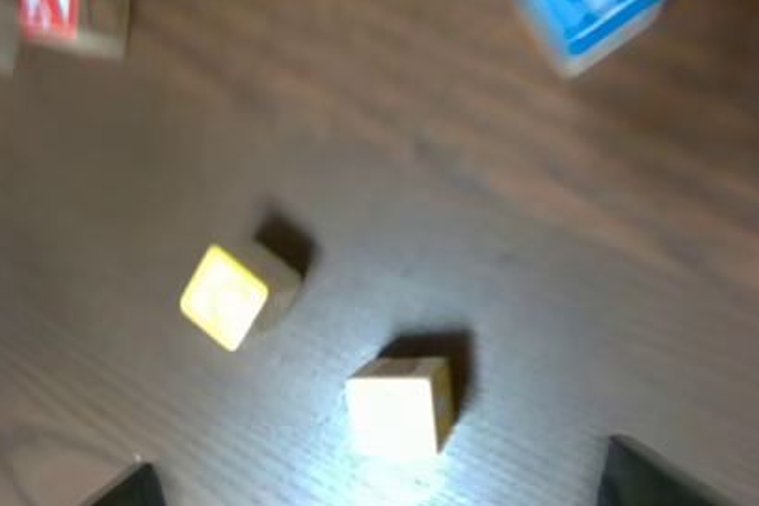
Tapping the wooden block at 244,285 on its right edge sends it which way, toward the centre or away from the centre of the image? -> Away from the centre
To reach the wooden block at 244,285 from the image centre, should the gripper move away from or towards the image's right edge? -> Away from
